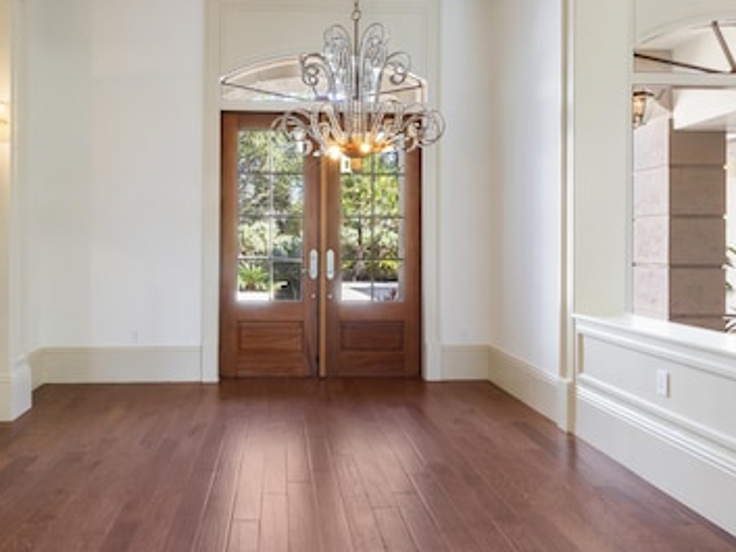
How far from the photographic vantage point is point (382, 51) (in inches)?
135

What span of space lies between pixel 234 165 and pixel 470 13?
2516mm

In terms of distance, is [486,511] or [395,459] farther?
[395,459]

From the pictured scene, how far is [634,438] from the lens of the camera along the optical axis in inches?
138

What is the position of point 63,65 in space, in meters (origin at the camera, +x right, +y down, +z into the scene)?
(-2.60, -1.80, 4.92)

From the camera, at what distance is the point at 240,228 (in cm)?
545

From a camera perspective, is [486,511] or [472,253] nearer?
[486,511]

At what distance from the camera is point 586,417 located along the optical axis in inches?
159

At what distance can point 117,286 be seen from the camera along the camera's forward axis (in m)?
5.10

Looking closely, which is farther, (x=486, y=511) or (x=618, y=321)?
(x=618, y=321)

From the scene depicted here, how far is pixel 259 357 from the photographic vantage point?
552 centimetres

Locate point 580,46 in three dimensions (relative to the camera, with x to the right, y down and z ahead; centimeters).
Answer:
(135, -148, 406)

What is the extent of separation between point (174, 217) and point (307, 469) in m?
2.72

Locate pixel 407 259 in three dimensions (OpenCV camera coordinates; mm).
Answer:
(338, -161, 5685)

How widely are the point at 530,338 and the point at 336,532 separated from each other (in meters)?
2.65

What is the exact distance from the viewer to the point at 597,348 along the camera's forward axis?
13.0 ft

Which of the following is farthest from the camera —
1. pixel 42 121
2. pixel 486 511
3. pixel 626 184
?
pixel 42 121

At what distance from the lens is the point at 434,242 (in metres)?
5.53

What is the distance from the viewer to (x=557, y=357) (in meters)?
4.36

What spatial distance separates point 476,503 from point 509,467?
56cm

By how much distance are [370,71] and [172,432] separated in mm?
2550

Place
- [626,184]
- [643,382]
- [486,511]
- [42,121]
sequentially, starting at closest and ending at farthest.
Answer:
[486,511] < [643,382] < [626,184] < [42,121]

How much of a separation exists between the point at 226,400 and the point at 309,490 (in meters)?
1.82
